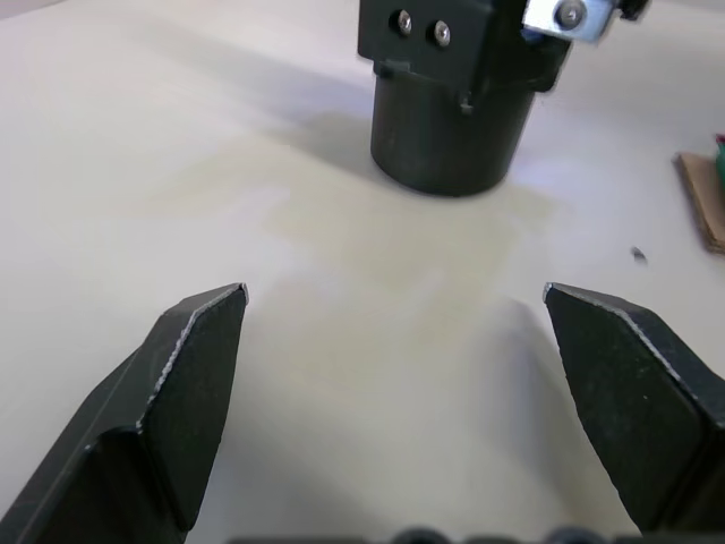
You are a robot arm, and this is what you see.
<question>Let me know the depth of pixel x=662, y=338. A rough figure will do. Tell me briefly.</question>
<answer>69mm.</answer>
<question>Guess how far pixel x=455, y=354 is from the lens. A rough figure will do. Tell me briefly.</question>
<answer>Estimated at 104mm.</answer>
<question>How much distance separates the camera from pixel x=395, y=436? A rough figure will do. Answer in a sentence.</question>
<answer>I'd estimate 90mm.</answer>
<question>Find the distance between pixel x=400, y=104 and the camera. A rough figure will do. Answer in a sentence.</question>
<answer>Its depth is about 125mm.</answer>
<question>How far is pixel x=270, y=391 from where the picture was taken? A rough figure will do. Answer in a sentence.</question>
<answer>I'd estimate 95mm.</answer>
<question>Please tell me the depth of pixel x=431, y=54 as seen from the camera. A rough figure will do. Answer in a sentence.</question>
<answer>Pixel x=431, y=54 sits about 102mm away.</answer>
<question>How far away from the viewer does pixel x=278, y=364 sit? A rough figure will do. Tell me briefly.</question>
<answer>Roughly 99mm.</answer>
